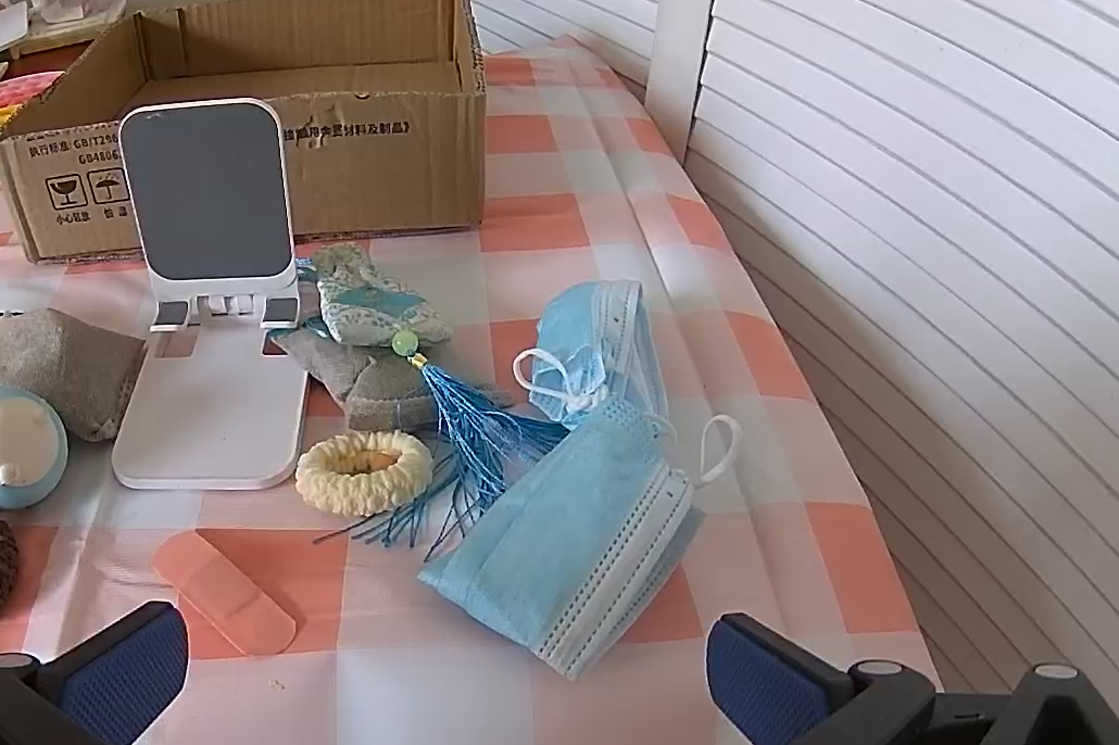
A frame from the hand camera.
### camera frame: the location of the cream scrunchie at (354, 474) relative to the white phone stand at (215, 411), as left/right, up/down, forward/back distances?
0.058 m right / 0.023 m down / 0.019 m back

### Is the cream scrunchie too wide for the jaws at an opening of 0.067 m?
no

